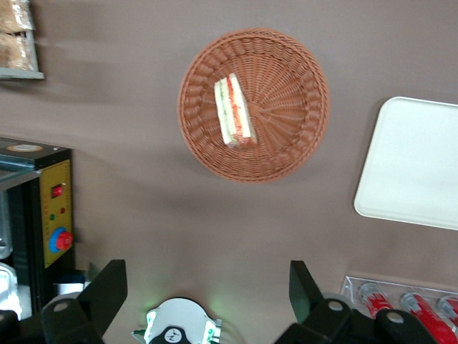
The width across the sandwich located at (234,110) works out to 56 mm.
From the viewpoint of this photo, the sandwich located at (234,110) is 500 mm away.
